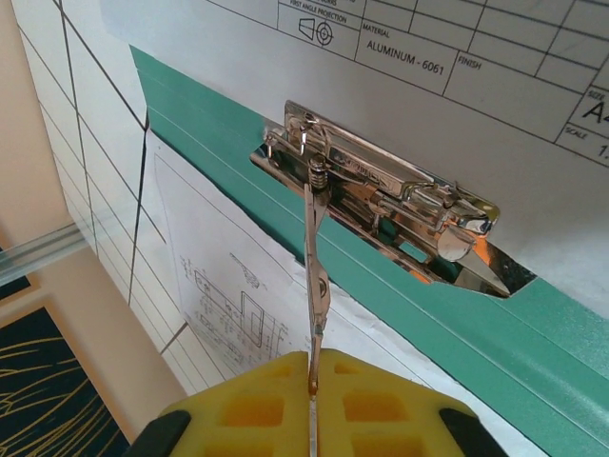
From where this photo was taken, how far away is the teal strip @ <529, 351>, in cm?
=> 10.1cm.
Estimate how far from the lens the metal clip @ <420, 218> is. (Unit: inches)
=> 4.3in.
